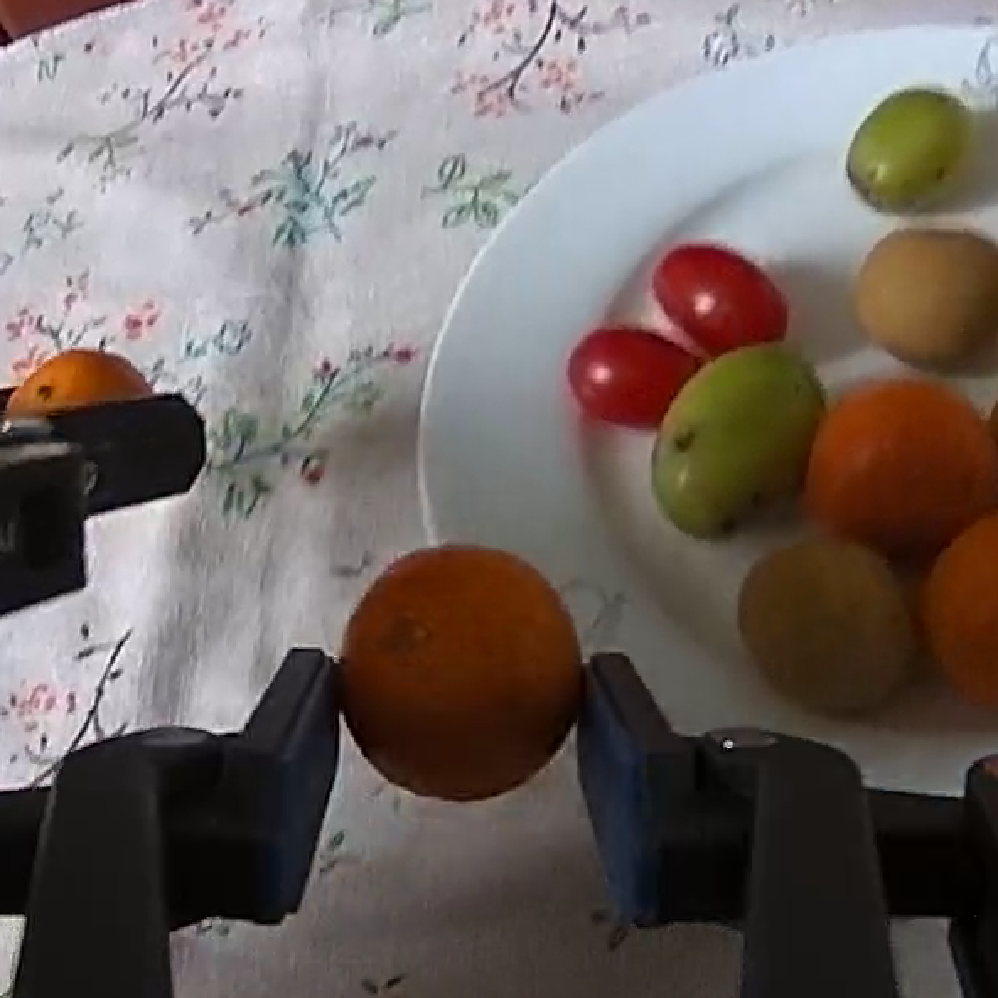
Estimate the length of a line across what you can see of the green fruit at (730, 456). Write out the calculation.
Real span ≈ 3.5 cm
Endpoints: (707, 536), (763, 344)
Apparent span = √((763 - 707)² + (536 - 344)²) = 200 px
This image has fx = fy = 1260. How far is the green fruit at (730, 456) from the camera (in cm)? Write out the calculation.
Depth = focal length · real span / apparent span = 1260 · 3.5 / 200 = 22.1 cm
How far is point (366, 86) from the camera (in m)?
0.348
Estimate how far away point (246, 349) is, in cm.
29.2
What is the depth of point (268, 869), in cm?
9.5
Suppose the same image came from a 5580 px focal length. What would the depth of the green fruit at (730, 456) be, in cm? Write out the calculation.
Depth = focal length · real span / apparent span = 5580 · 3.5 / 200 = 97.7 cm
